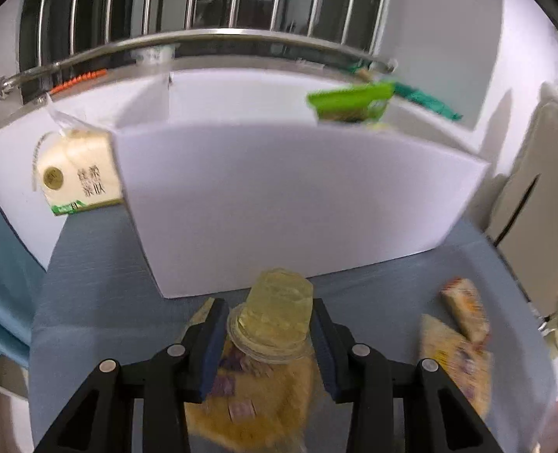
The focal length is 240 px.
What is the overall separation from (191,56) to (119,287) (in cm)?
78.6

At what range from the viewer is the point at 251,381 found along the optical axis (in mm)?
102

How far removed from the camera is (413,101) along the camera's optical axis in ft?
1.49

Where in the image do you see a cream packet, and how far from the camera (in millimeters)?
(76, 172), 163 millimeters

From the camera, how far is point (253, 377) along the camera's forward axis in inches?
4.07

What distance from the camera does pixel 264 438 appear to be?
0.270 feet

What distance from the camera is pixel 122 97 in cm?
23.0

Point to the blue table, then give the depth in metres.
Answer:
(390, 280), 0.190 metres

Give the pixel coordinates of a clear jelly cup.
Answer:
(269, 316)

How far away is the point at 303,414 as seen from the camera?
94mm

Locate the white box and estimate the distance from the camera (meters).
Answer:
(293, 184), 0.111 meters

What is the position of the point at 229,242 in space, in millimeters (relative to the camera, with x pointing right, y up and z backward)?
(-27, -9, -126)

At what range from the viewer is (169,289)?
0.14 metres

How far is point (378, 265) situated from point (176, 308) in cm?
17.0

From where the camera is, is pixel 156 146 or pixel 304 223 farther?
pixel 304 223

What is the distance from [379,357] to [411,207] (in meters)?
0.12

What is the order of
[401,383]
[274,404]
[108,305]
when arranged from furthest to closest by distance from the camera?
1. [108,305]
2. [274,404]
3. [401,383]

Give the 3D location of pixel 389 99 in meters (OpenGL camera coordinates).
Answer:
(0.100, 0.116, -0.177)

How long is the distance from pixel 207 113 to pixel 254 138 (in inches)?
7.97

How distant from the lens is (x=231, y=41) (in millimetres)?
581

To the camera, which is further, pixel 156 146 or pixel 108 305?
pixel 108 305
